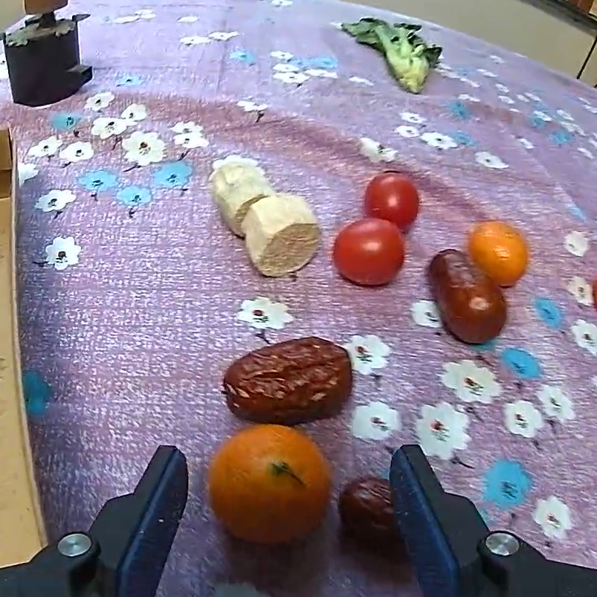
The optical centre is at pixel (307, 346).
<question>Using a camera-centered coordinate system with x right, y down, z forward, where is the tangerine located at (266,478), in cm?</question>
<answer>(-0.6, 3.8, 11.9)</answer>
